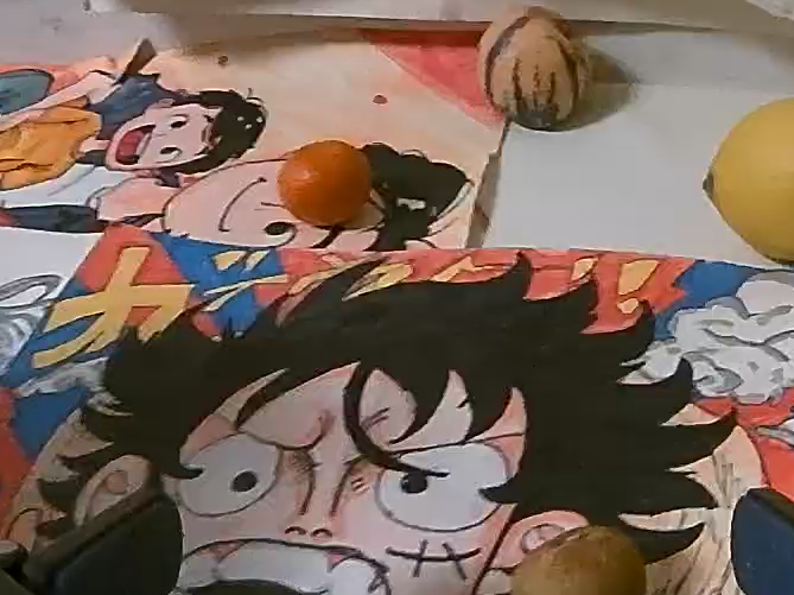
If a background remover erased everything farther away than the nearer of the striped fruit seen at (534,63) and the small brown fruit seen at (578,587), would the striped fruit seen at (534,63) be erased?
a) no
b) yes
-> b) yes
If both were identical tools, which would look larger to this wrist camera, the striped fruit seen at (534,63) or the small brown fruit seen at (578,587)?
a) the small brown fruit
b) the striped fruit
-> a) the small brown fruit
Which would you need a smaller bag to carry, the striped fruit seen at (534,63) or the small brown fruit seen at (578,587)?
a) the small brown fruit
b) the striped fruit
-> a) the small brown fruit
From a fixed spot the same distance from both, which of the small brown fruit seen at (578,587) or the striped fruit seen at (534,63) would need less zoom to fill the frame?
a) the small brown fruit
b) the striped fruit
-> b) the striped fruit
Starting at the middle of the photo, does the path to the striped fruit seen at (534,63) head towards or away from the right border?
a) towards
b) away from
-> a) towards
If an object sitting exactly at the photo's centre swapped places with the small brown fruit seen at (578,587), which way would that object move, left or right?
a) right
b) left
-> a) right
